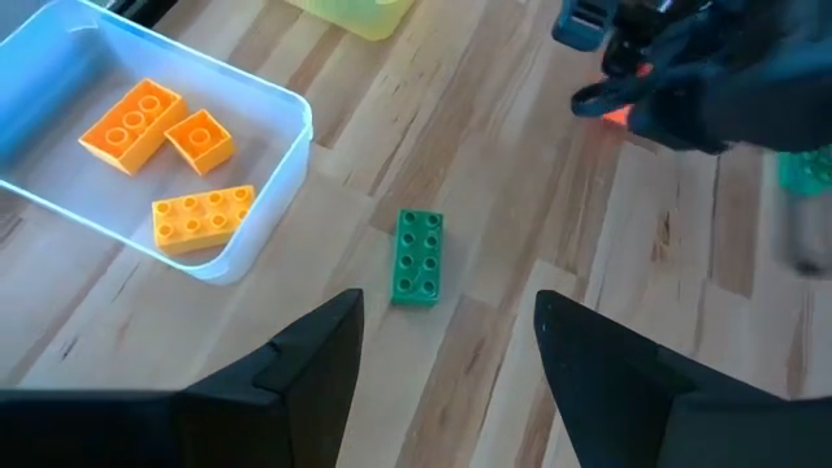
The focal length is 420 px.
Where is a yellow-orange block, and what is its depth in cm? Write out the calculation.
Location: (125, 137)
Edges: (104, 160), (167, 89)
Size in the image = √((167 - 104)² + (160 - 89)²) = 95 px
Physical size ≈ 6.5 cm
Distance from the camera = focal length × physical size / size in the image = 420 × 6.5 / 95 = 28.7 cm
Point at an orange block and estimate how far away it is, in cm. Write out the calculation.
Location: (200, 138)
Edges: (183, 155), (220, 126)
Size in the image = √((220 - 183)² + (155 - 126)²) = 47 px
Physical size ≈ 3.2 cm
Distance from the camera = focal length × physical size / size in the image = 420 × 3.2 / 47 = 28.6 cm
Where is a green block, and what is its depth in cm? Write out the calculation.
Location: (417, 267)
Edges: (414, 304), (421, 211)
Size in the image = √((421 - 414)² + (304 - 211)²) = 93 px
Physical size ≈ 6.6 cm
Distance from the camera = focal length × physical size / size in the image = 420 × 6.6 / 93 = 29.8 cm
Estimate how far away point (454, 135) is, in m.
0.348
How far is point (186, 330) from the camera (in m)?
0.266
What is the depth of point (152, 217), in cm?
28.7
